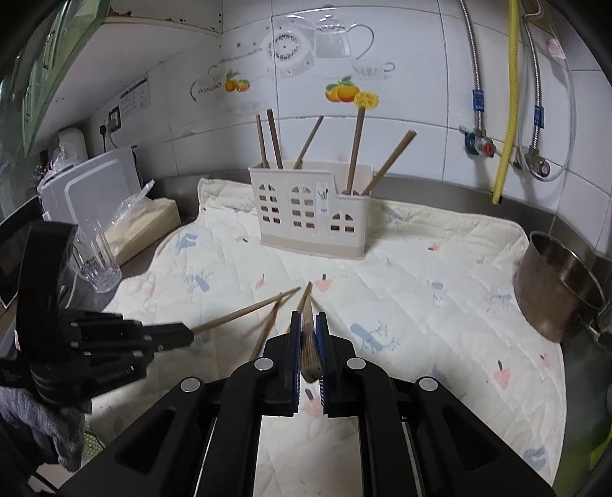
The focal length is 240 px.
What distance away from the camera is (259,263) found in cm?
38.2

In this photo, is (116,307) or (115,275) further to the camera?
(115,275)

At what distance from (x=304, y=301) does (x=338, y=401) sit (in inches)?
9.30

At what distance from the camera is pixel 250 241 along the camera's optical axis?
17.32 inches

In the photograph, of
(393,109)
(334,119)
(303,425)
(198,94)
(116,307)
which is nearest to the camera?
(303,425)

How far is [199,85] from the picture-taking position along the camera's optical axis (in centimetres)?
40.4

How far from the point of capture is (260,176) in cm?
35.2

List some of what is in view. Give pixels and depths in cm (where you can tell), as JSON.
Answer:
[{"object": "quilted mat", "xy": [421, 268], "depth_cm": 34.7}, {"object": "steel pot", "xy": [555, 291]}, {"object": "glass", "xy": [94, 260]}, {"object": "cream holder", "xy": [310, 214], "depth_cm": 35.6}]

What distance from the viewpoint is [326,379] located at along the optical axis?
77 millimetres

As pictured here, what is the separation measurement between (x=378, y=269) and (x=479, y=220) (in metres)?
0.24

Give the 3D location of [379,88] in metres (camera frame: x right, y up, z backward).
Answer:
(0.133, 0.310, -0.326)

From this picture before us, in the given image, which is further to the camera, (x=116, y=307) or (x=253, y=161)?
(x=253, y=161)

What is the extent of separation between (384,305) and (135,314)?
36.4 cm

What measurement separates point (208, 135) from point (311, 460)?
2.043 ft

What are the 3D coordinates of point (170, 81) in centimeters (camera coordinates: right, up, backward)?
(-35.5, 46.9, -40.5)

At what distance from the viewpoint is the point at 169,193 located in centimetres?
58.0

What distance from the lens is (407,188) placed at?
395mm

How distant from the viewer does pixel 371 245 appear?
409mm
